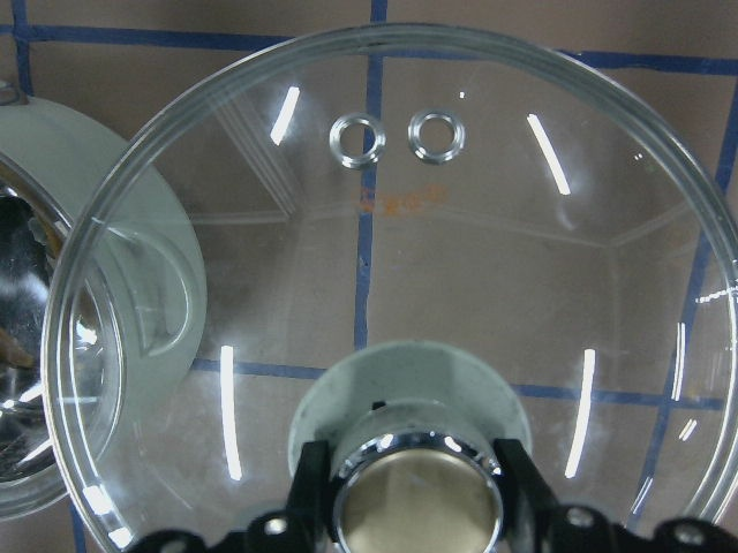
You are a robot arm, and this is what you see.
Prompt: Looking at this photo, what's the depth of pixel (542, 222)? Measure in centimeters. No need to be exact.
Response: approx. 37 centimeters

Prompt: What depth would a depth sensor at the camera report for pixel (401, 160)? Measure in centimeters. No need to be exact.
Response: approx. 37 centimeters

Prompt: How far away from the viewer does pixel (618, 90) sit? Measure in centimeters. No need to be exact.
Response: approx. 17 centimeters

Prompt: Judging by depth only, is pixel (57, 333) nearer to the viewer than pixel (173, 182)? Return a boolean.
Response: true

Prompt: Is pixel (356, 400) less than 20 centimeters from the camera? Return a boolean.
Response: true

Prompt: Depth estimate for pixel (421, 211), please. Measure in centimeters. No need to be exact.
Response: approx. 38 centimeters

